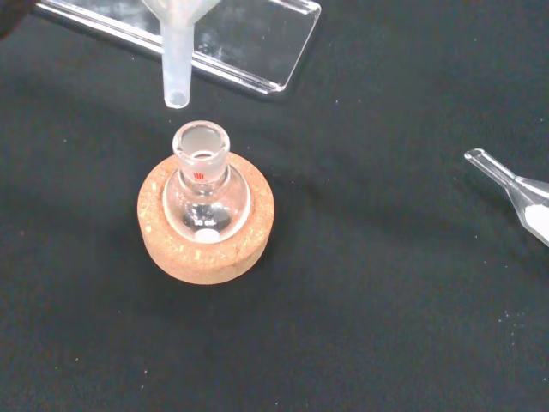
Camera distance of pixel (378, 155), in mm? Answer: It's roughly 374mm from the lens.
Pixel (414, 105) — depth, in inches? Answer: That's 15.7in.
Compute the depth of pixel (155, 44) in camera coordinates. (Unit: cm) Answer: Roughly 39.0cm from the viewpoint.
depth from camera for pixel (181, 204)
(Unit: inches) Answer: 11.3in.
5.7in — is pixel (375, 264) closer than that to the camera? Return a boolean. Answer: false
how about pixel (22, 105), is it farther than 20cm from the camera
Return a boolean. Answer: true
